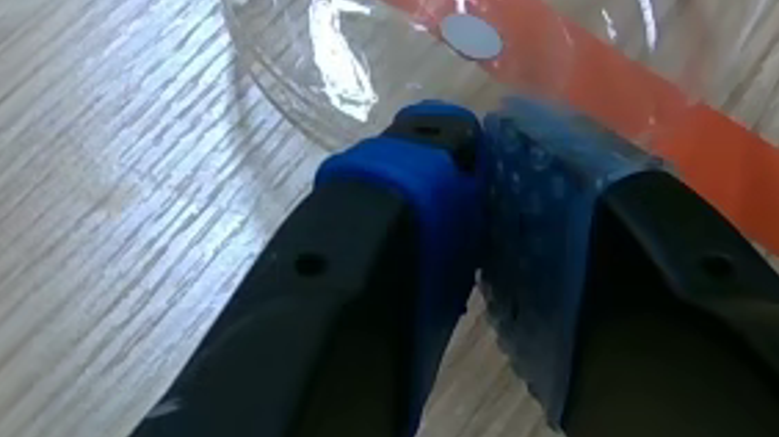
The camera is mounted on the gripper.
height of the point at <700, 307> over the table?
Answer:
90 mm.
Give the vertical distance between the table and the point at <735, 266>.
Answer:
87 mm.
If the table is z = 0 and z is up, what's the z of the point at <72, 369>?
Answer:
0 mm.
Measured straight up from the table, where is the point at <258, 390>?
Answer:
94 mm.
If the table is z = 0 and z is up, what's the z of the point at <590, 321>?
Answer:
69 mm.
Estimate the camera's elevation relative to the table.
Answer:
169 mm.
